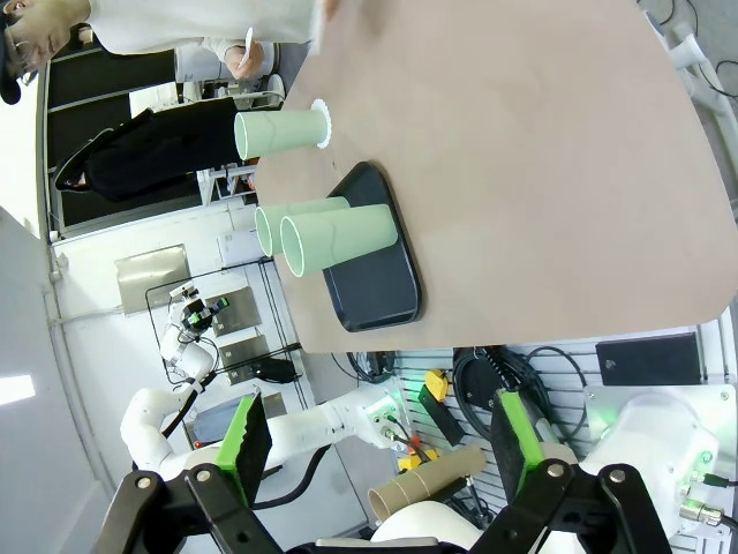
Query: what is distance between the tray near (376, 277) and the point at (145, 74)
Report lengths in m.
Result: Just about 4.97 meters.
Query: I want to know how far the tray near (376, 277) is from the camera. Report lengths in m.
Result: 0.72 meters.
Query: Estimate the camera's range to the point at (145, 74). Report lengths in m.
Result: The camera is 4.02 meters from the point at (145, 74).
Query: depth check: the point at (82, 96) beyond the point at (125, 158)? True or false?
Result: True
